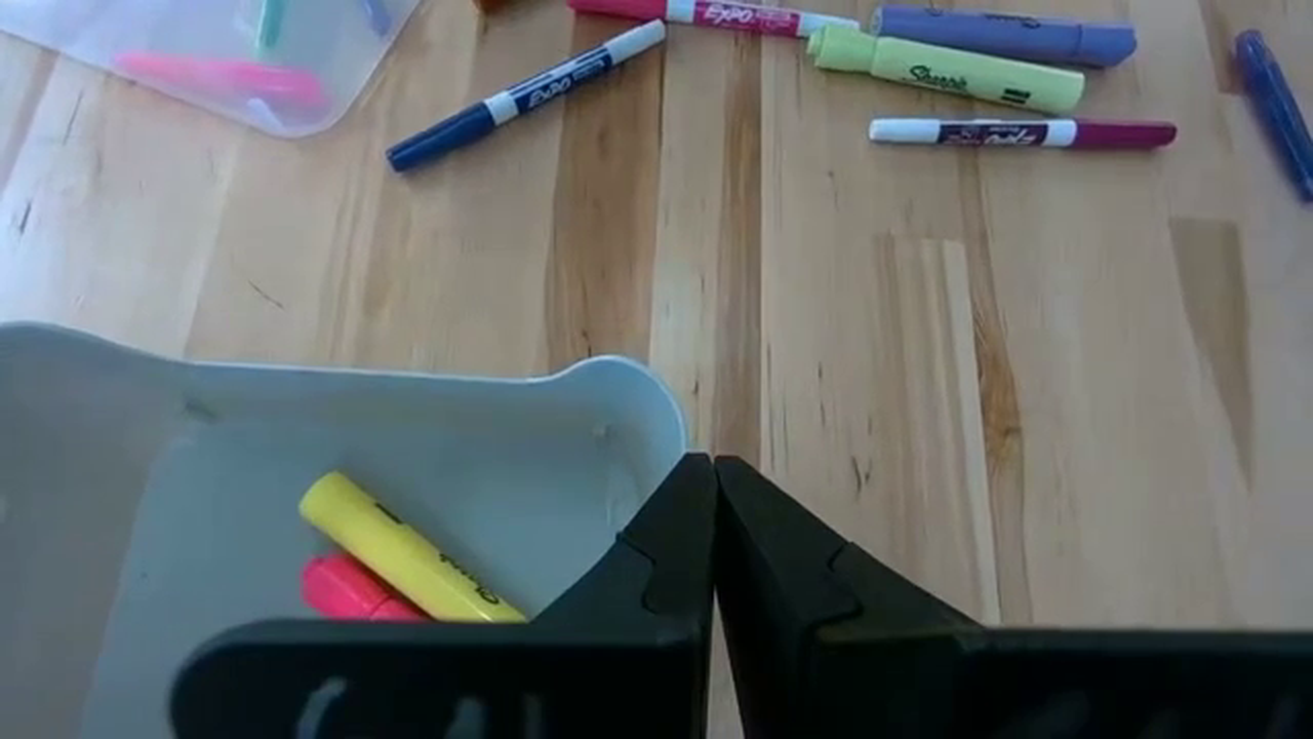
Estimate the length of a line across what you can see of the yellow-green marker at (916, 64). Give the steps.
Physical size: about 12.2 cm
Edges: (809, 43), (1079, 96)
Apparent size = sqrt((1079 - 809)^2 + (96 - 43)^2) = 275 px
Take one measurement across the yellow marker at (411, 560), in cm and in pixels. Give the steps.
Physical size: about 1.7 cm
Edges: (392, 586), (426, 542)
Apparent size = sqrt((426 - 392)^2 + (586 - 542)^2) = 56 px
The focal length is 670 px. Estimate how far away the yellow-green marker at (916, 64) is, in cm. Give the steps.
Distance from the camera = focal length * physical size / apparent size = 670 * 12.2 / 275 = 29.7 cm
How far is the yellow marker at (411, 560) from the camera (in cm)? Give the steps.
Distance from the camera = focal length * physical size / apparent size = 670 * 1.7 / 56 = 20.3 cm
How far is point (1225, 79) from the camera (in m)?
0.32
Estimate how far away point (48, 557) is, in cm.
20.9
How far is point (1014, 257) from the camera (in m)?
0.28
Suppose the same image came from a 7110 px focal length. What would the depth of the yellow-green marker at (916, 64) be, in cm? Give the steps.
Distance from the camera = focal length * physical size / apparent size = 7110 * 12.2 / 275 = 315.4 cm
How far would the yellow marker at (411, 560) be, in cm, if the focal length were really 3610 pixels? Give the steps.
Distance from the camera = focal length * physical size / apparent size = 3610 * 1.7 / 56 = 109.6 cm
